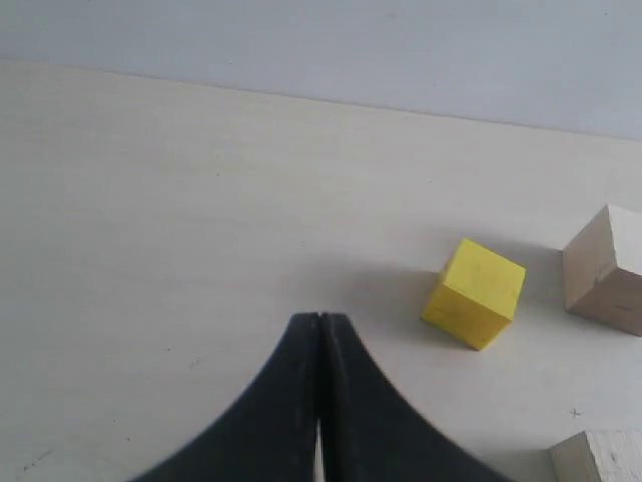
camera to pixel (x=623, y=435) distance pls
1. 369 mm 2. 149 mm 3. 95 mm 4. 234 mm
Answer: 1
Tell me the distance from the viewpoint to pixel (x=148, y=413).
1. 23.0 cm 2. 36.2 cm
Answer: 2
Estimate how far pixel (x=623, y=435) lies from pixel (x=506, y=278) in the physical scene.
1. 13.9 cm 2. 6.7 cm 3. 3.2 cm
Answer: 1
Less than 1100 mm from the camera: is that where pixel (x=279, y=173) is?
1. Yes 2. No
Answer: 1
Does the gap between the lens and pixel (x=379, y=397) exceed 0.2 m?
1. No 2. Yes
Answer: 1
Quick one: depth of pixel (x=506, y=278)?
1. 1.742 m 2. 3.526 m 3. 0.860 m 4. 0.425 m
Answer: 4
